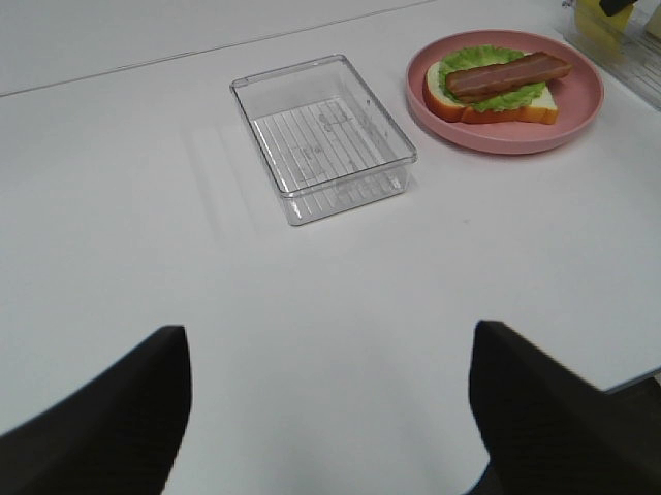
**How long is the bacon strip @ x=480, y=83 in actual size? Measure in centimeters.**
13.4 centimeters

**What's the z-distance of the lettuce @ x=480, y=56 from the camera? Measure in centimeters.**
59.6 centimeters

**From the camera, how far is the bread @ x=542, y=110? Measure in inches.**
21.2 inches

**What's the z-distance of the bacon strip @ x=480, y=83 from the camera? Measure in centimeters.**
54.9 centimeters

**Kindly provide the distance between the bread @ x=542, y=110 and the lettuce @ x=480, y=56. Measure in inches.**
4.2 inches

